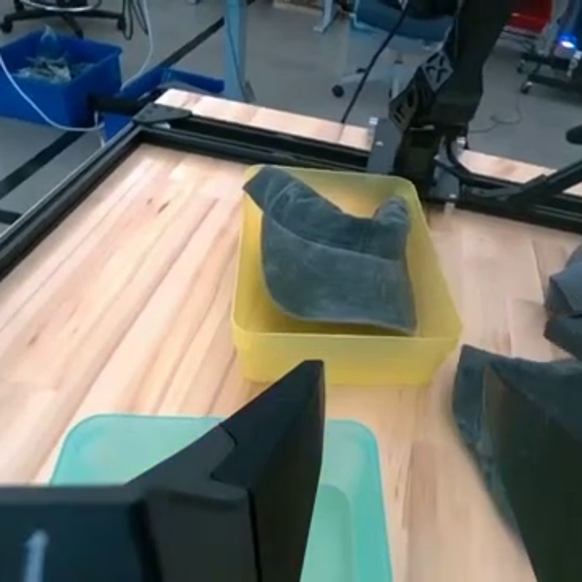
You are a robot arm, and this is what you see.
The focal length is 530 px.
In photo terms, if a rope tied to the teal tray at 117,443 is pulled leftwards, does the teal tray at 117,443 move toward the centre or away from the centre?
away from the centre
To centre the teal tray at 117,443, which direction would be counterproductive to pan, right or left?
right
